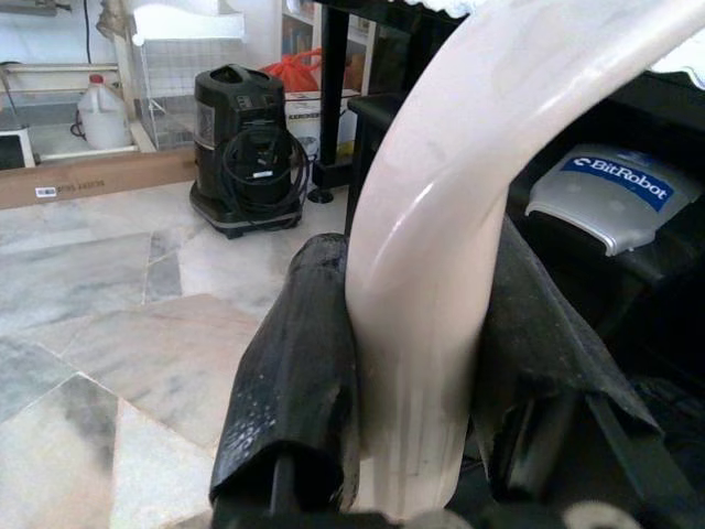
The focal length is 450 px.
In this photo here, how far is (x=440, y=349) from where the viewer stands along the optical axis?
63mm

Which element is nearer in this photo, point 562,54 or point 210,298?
point 562,54

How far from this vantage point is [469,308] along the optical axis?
61mm

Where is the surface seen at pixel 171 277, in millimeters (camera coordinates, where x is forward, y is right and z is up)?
(1090, -462, -62)

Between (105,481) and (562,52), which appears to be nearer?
(562,52)

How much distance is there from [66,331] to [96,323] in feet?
0.185

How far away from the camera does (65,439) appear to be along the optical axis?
0.755 m

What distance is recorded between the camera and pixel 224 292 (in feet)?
3.516

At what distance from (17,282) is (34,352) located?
23.4cm

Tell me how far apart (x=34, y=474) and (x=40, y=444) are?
51 mm

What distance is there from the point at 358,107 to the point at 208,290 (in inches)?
22.05

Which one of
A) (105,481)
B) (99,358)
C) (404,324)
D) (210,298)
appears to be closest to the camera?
(404,324)

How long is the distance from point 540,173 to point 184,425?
2.491 ft

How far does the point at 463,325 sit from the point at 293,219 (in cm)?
124.1

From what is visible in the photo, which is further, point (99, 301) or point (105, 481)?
point (99, 301)

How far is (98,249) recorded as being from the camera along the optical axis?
1.138m

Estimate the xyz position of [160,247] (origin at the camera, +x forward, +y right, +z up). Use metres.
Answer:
(1.177, -0.528, 0.013)

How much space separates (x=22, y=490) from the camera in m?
0.687

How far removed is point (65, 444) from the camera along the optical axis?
0.747m

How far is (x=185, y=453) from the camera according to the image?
76.1cm

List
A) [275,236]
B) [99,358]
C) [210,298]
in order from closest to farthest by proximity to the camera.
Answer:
[99,358], [210,298], [275,236]

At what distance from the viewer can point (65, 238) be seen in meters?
1.157

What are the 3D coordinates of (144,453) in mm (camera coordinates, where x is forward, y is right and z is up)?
(752, -367, -349)
